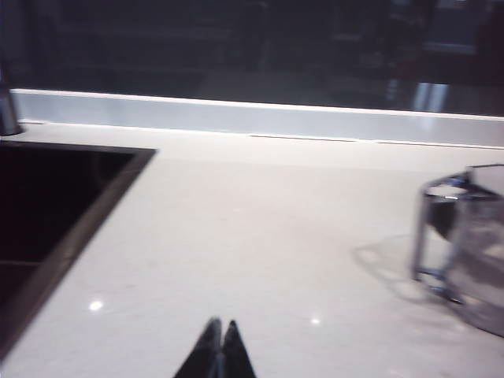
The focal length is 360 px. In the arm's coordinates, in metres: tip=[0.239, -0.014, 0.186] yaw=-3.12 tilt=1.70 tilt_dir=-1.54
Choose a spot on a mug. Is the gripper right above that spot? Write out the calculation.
Mug: at (468, 245)
Spot straight below the gripper: below the picture
Offset right in the picture: about 0.152 m
Offset up in the picture: about 0.140 m
Picture right, in the arm's axes = (cos(yaw), sin(yaw)) = (cos(-3.12), sin(-3.12)) = (-1.000, -0.022)
Picture up, in the arm's axes = (-sin(yaw), cos(yaw)) = (0.022, -1.000)
Move = offset right * picture right + offset up * picture up = 0.152 * (-1.000, -0.022) + 0.140 * (0.022, -1.000) = (-0.149, -0.143) m
Target = tip + move = (0.239, -0.014) + (-0.149, -0.143) = (0.090, -0.157) m
Length of the move = sqrt((-0.149)^2 + (-0.143)^2) = 0.207 m
Lined up (within 0.02 m)? 0.207 >= 0.02, so no
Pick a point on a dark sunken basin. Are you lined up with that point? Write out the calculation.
Dark sunken basin: at (47, 213)
Spot straight below the gripper: below the picture
Offset right in the picture: about -0.207 m
Offset up in the picture: about 0.259 m
Picture right, in the arm's axes = (cos(yaw), sin(yaw)) = (cos(-3.12), sin(-3.12)) = (-1.000, -0.022)
Picture up, in the arm's axes = (-sin(yaw), cos(yaw)) = (0.022, -1.000)
Move = offset right * picture right + offset up * picture up = -0.207 * (-1.000, -0.022) + 0.259 * (0.022, -1.000) = (0.213, -0.254) m
Target = tip + move = (0.239, -0.014) + (0.213, -0.254) = (0.452, -0.268) m
Length of the move = sqrt(0.213^2 + (-0.254)^2) = 0.331 m
Lined up (within 0.02 m)? 0.331 >= 0.02, so no
